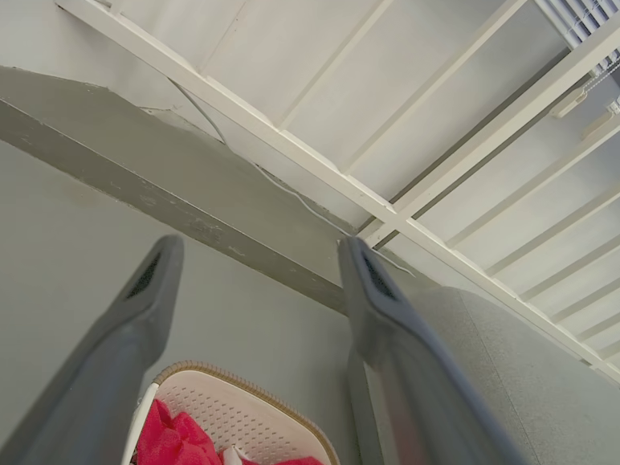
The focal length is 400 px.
[request] Estimate depth: point <271, 216>.
A) 38 in
B) 75 in
[reply] A) 38 in
[request] Next: point <262, 95> or point <370, 271>, which is closer to the camera?
A) point <370, 271>
B) point <262, 95>
[reply] A) point <370, 271>
[request] What's the depth to point <605, 238>?
A) 105 in
B) 48 in
C) 22 in
[reply] B) 48 in
[request] what depth is point <478, 257> at
A) 32 in
B) 49 in
[reply] B) 49 in
[request] Where along the depth axis is point <573, 215>, counting from the camera?
A) 44 in
B) 200 in
C) 94 in
[reply] A) 44 in
[request] Between point <605, 238> and point <370, 271>, how far is it?
A) 241 in
B) 55 in
C) 147 in
D) 89 in
[reply] B) 55 in
[request] Give me the range from the camera to point <491, 283>.
A) 48 in
B) 105 in
C) 71 in
D) 32 in
[reply] A) 48 in
